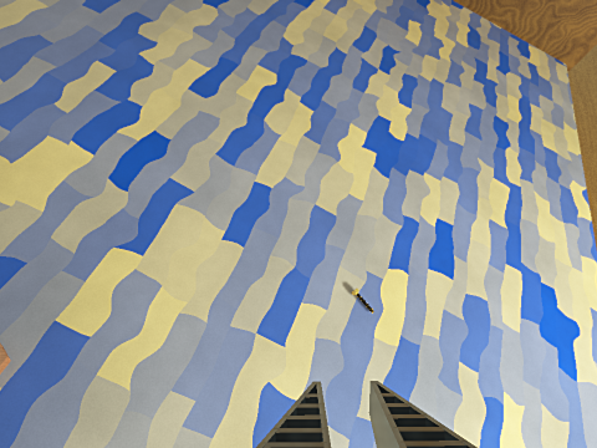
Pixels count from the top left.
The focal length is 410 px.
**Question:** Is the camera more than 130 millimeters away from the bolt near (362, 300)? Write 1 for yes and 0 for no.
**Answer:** 1

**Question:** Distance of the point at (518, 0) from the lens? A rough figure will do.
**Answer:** ~65 centimeters.

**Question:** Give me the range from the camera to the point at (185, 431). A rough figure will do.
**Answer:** ~22 centimeters.

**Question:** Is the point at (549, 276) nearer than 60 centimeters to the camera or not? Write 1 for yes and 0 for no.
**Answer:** 1

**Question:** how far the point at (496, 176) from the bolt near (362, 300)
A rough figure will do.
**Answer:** ~25 centimeters.

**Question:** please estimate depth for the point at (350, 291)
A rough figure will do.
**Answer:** ~31 centimeters.

